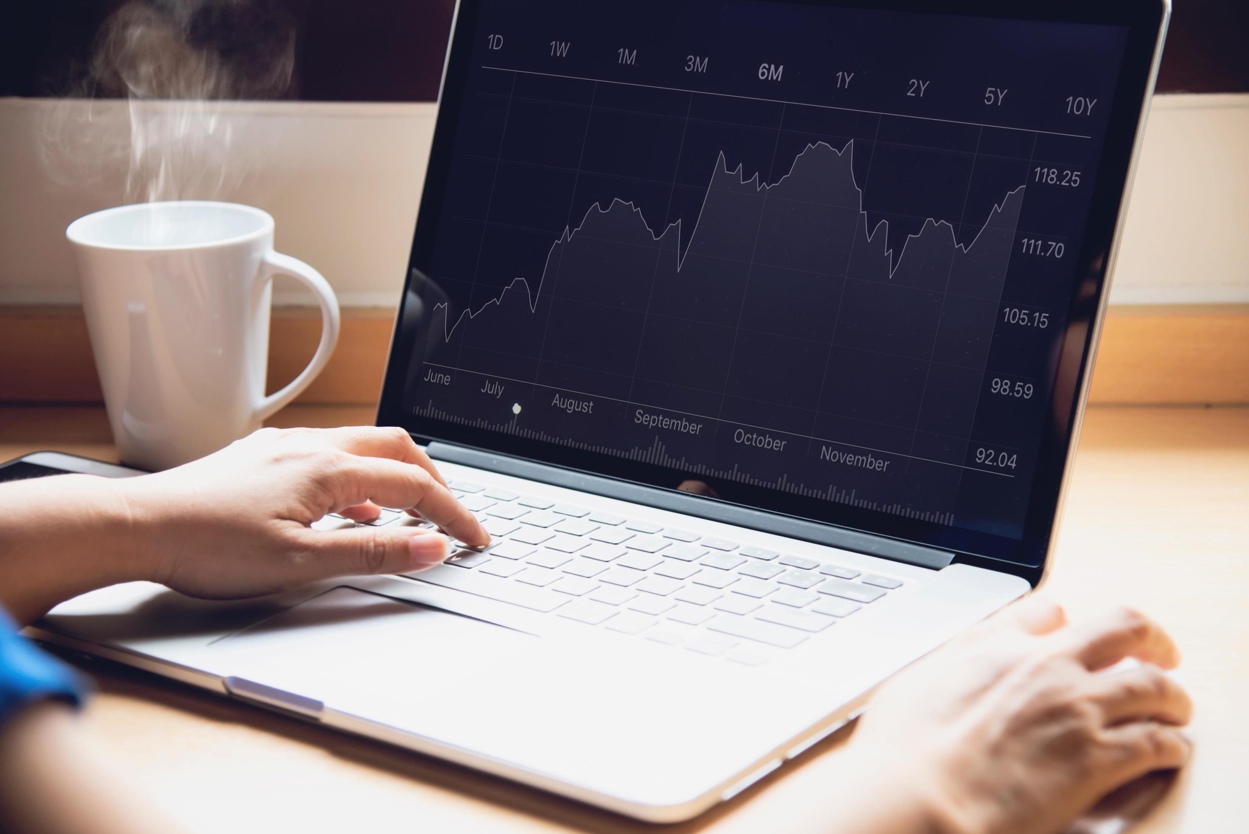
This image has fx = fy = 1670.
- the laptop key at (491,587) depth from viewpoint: 0.667 m.
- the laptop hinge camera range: 0.737 m.
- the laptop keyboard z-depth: 0.680 m.
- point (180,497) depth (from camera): 0.658 m.
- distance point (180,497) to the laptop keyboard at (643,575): 0.187 m.
